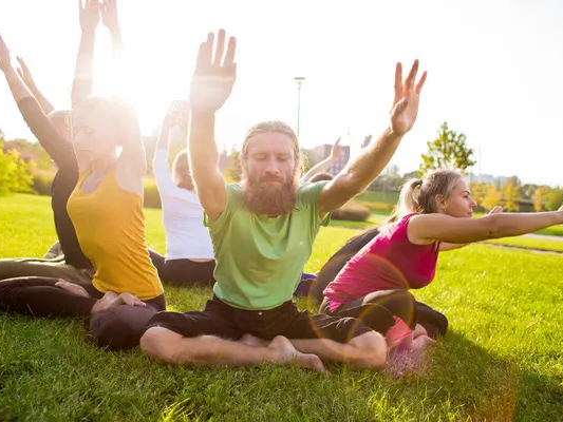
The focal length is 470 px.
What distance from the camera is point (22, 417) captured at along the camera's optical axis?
217 cm

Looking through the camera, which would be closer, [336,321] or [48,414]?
[48,414]

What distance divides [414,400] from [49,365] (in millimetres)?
2214

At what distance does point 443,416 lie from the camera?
8.99 feet

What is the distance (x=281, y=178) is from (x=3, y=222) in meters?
11.0

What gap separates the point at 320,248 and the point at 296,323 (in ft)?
30.2

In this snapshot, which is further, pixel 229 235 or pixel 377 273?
pixel 377 273

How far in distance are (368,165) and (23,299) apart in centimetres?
284

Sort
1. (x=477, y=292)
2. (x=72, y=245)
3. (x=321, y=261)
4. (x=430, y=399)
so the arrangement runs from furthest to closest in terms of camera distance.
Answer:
(x=321, y=261) → (x=477, y=292) → (x=72, y=245) → (x=430, y=399)

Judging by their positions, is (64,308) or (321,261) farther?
(321,261)

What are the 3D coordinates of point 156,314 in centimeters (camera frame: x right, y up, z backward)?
(-88, -73, -332)

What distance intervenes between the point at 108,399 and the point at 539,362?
334 cm

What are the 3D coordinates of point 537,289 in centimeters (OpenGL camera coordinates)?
(408, -126, -768)

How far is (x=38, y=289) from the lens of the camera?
3714 mm

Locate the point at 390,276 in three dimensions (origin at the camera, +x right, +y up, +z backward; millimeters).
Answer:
(910, -553, -3997)

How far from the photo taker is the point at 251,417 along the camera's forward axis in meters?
2.45

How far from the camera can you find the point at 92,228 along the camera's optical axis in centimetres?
354

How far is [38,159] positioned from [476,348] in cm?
5386

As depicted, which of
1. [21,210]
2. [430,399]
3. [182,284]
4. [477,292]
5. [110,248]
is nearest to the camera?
[430,399]

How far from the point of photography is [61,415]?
7.30ft

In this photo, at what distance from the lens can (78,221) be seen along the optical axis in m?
3.58

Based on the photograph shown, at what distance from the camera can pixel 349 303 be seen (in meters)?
3.96

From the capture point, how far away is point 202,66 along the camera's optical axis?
249 cm
